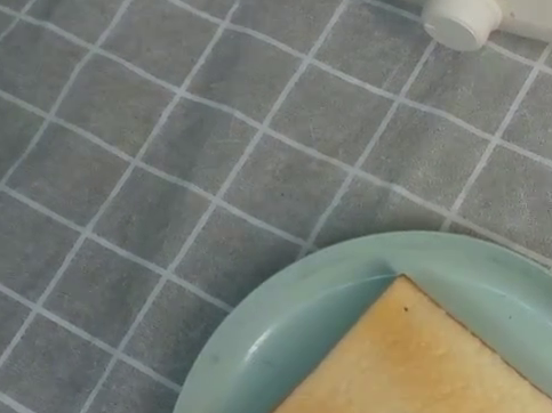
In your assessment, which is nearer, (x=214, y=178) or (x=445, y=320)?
(x=445, y=320)

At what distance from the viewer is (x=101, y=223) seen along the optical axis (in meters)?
0.483

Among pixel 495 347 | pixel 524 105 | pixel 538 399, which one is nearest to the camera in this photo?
pixel 538 399

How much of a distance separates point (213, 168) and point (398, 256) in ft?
0.333

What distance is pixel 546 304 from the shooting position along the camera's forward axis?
395mm

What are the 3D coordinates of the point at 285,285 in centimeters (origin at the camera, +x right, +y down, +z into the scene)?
(0.4, 3.3, 42.7)

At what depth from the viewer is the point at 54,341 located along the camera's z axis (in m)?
0.465

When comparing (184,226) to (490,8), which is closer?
(490,8)

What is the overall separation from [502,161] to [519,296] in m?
0.066

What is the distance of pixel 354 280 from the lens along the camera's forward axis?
427 millimetres

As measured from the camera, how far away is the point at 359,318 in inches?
16.55

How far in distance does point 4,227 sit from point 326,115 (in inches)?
6.22

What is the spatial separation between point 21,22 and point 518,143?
259 mm

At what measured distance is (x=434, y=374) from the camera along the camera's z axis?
37.6cm

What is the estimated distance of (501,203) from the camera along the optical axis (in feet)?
1.412

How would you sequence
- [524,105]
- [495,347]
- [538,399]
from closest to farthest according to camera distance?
1. [538,399]
2. [495,347]
3. [524,105]

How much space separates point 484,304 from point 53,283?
195mm

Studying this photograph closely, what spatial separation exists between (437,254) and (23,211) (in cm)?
19.9

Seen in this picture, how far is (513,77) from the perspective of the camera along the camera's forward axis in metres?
0.453

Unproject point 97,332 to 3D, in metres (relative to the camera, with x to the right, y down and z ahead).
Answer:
(-0.078, 0.056, 0.460)

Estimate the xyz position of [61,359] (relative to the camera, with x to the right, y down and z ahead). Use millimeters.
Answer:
(-93, 67, 461)

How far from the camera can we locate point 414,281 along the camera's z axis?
419mm

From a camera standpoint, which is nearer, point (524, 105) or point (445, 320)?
point (445, 320)
